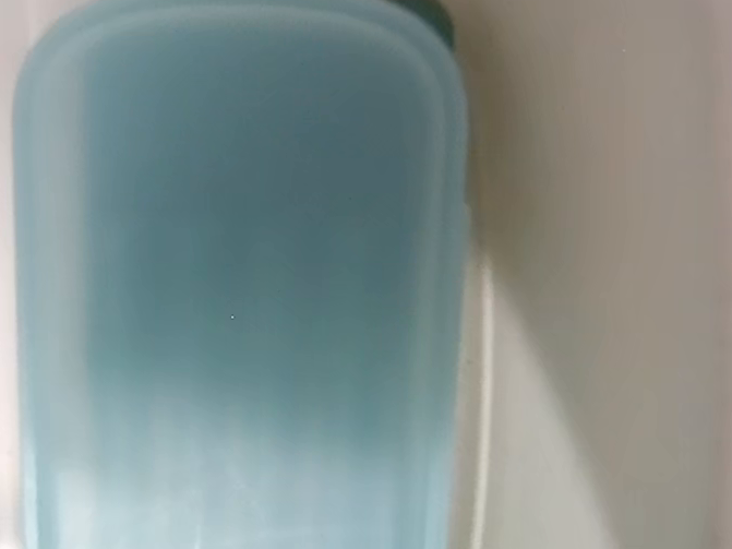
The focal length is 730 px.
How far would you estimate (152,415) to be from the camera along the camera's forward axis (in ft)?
0.414

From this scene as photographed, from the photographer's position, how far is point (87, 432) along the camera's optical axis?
125mm

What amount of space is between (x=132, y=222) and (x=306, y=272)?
3.1 centimetres

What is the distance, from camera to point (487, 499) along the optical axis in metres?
0.187

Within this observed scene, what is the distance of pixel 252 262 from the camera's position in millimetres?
124

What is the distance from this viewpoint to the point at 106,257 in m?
0.121

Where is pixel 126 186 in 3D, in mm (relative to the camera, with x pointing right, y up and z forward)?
(-41, 14, 120)

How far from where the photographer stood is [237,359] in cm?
12.7

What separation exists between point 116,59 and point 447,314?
0.069 metres

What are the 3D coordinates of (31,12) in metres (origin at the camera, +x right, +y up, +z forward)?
(-0.067, 0.049, 0.134)

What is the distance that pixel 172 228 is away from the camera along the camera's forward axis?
4.79 inches

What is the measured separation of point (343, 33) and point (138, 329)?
5.8 cm

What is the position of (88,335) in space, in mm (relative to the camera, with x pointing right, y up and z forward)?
(-49, -10, 123)

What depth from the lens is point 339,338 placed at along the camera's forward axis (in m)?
0.129

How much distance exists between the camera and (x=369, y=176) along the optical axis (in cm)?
12.4
